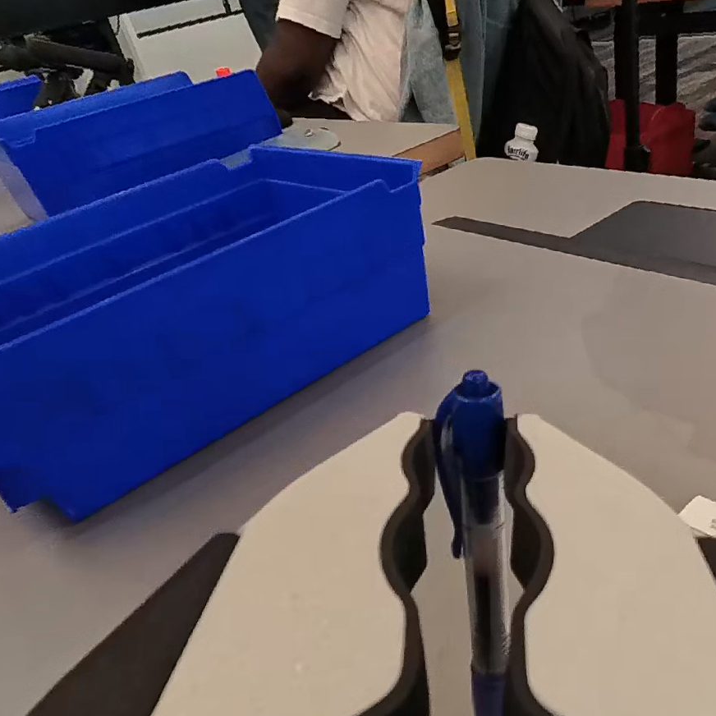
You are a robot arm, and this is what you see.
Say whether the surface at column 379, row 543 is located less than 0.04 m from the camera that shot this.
no
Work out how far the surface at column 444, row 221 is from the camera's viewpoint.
around 0.657 m
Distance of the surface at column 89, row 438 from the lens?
around 0.361 m
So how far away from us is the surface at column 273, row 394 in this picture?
around 0.424 m
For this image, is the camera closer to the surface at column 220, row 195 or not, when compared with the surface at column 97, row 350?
no
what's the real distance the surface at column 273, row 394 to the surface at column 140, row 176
around 0.498 m
